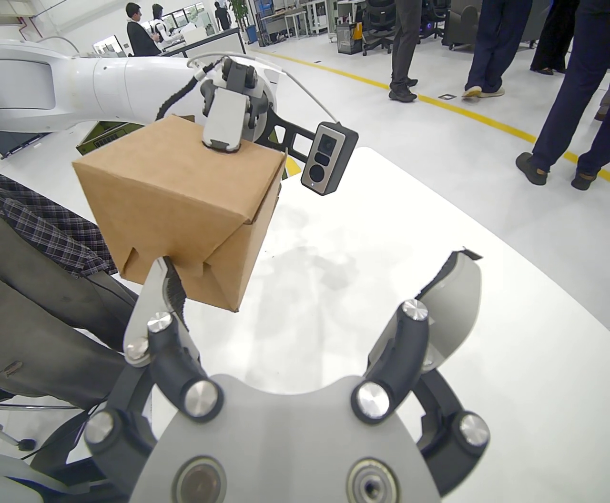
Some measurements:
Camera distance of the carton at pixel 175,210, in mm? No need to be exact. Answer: 105
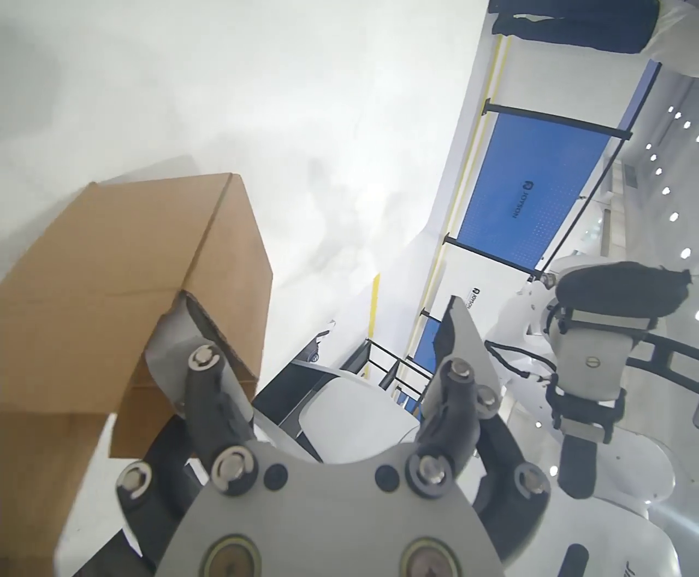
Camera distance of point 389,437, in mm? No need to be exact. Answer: 472
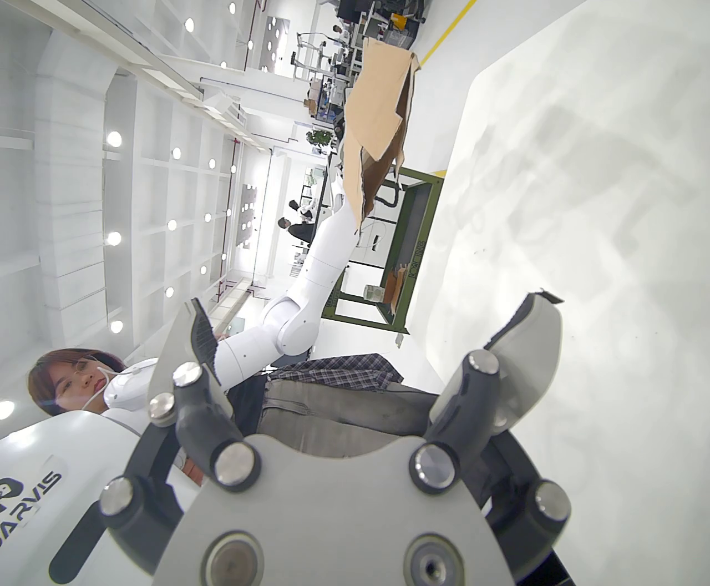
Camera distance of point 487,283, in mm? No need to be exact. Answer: 417
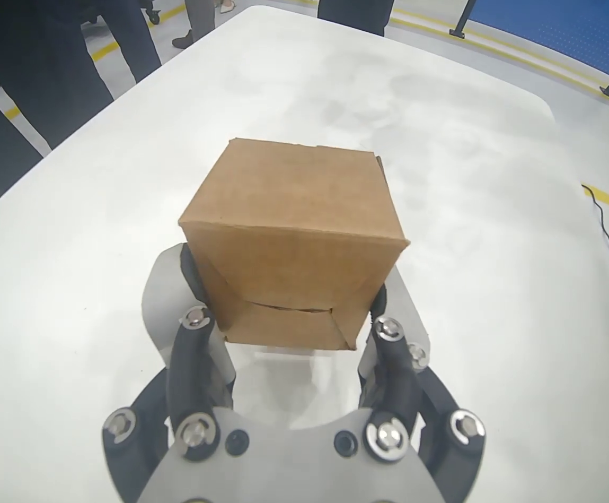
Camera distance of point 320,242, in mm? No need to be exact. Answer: 89
